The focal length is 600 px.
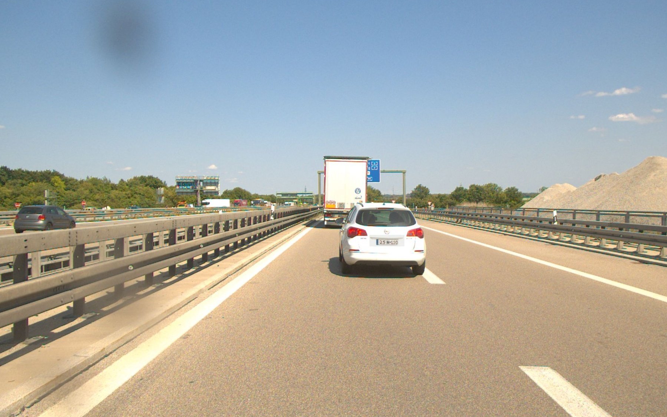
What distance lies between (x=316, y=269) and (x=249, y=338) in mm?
6697

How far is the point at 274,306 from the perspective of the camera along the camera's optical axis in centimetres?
876

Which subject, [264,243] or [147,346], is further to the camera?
[264,243]

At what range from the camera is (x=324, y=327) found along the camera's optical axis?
737 cm

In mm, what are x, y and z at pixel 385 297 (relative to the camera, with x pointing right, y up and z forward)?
(839, -1362, 9619)

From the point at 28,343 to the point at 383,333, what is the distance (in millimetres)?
3754

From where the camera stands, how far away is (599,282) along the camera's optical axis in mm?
11689

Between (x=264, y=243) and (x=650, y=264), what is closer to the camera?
(x=650, y=264)

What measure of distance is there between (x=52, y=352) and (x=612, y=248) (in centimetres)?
1776

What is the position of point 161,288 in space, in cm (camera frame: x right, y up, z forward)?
(-279, -124, 981)

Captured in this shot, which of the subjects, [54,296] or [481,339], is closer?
[54,296]

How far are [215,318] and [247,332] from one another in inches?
37.9

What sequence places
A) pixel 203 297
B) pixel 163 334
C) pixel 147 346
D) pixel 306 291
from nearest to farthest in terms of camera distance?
pixel 147 346 < pixel 163 334 < pixel 203 297 < pixel 306 291

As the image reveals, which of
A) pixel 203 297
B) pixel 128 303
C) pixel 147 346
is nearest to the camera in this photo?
pixel 147 346

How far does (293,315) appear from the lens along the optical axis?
809 centimetres

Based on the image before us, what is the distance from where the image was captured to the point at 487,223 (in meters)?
40.5

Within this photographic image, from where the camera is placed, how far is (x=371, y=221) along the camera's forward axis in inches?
453

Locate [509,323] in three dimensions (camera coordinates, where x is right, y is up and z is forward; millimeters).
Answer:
(2250, -1403, 7659)

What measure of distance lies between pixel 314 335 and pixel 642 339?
12.4 ft

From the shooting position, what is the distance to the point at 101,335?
20.9ft

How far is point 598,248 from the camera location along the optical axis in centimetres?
1953

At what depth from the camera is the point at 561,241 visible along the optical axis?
2292cm

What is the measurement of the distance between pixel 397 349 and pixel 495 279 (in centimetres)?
640
